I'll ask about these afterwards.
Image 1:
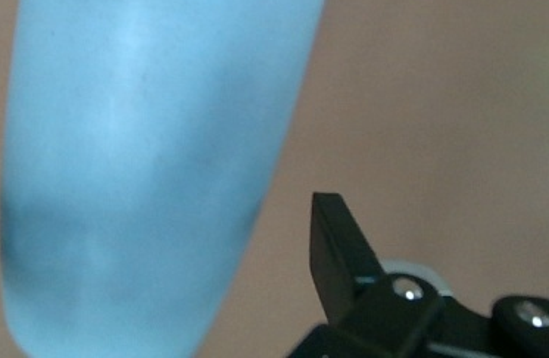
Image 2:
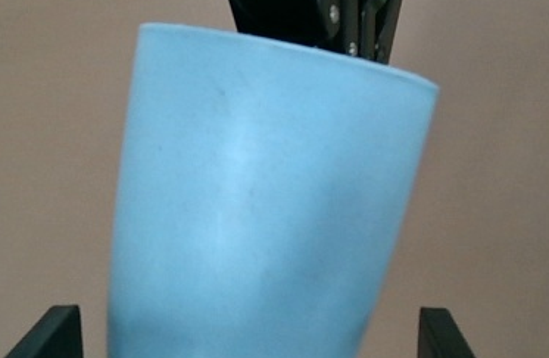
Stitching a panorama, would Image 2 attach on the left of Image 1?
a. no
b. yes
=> b
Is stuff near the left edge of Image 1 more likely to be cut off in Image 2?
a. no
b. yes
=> a
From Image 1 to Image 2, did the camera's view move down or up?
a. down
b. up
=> b
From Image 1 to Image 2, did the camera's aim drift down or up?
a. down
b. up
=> b
